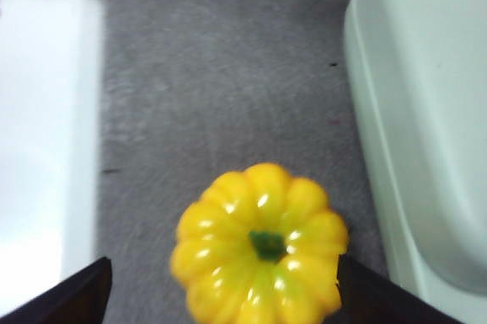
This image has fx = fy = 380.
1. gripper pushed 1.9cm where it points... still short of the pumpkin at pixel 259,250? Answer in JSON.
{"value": true}
